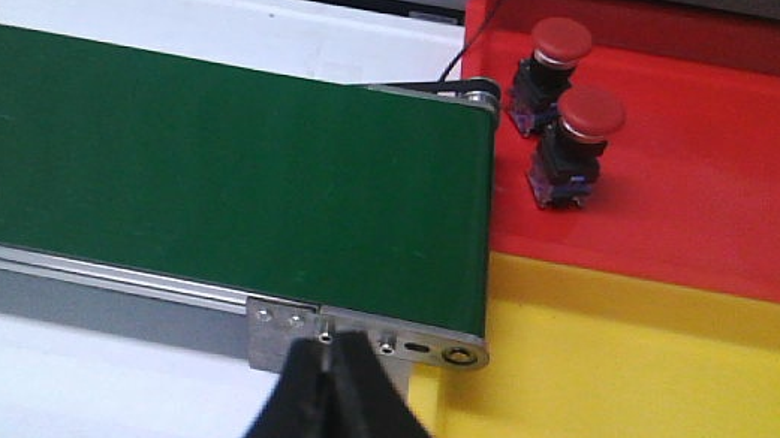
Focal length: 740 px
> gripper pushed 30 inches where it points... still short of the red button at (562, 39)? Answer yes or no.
no
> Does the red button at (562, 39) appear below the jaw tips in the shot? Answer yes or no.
No.
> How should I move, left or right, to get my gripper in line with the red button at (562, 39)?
Right, I think.
